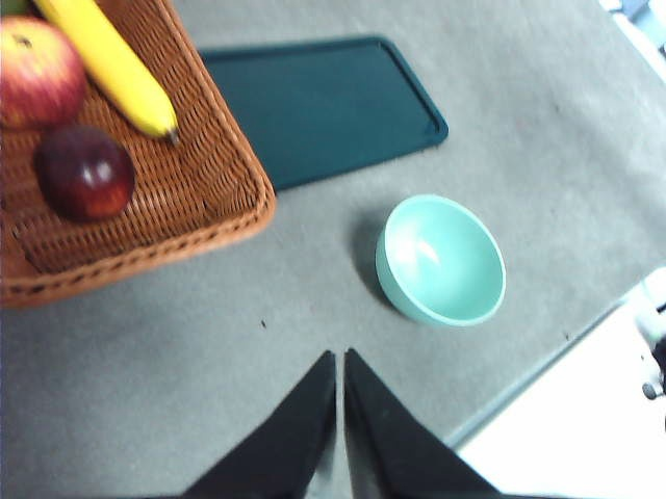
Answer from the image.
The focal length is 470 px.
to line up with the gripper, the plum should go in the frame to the right.
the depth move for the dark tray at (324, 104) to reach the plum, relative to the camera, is closer
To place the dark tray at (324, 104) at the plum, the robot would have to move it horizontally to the left in the image.
